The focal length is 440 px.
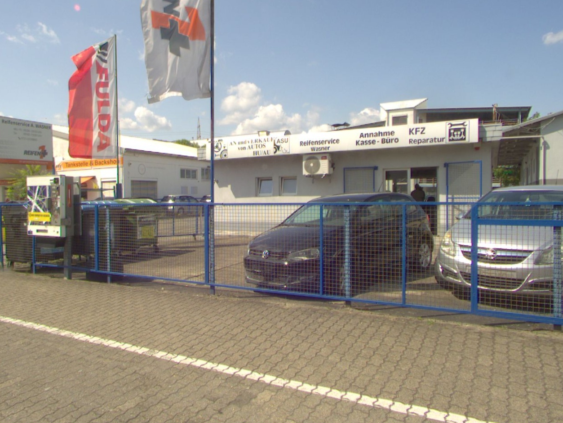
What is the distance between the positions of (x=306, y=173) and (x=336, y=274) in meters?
9.26

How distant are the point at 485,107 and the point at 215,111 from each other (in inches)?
2904

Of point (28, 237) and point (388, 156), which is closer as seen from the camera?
point (28, 237)

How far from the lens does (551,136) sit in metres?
29.7

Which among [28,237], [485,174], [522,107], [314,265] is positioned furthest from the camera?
[522,107]

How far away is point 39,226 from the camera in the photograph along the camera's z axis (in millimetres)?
7371

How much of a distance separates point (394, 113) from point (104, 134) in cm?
6989

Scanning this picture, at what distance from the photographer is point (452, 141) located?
13.1 meters

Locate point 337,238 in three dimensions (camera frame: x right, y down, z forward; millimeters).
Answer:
(655, 306, 5458)

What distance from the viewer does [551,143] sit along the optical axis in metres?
29.7

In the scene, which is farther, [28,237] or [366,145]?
[366,145]

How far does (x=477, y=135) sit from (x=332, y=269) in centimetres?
847

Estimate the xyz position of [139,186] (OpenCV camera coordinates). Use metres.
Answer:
(-10.12, -1.67, 30.40)

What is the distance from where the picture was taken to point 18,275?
771cm

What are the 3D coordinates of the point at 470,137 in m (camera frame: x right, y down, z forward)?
(5.13, -1.96, 12.83)

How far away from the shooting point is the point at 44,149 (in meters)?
10.2

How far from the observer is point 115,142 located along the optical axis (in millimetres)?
12543

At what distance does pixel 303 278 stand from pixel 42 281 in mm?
4452

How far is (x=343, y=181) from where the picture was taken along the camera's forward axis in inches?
593

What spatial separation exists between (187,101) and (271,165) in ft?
33.5

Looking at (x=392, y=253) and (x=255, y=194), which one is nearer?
(x=392, y=253)

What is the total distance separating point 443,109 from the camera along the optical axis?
244 feet

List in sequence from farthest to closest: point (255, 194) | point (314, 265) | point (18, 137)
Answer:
point (255, 194)
point (18, 137)
point (314, 265)
